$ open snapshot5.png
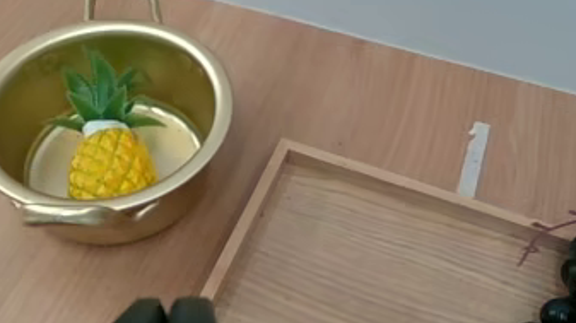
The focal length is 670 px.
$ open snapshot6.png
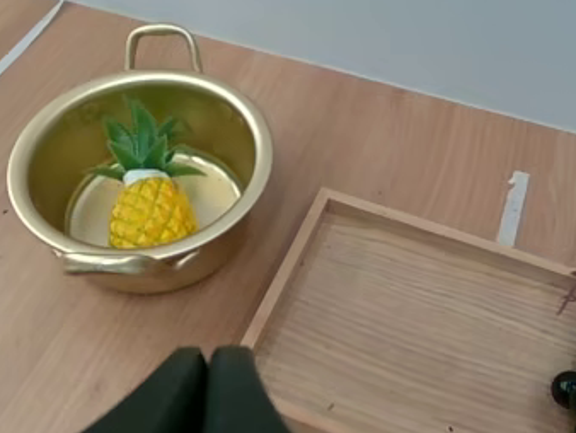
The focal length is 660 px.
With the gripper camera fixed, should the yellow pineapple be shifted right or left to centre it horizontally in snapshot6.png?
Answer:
right
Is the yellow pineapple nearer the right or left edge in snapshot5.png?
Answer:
left
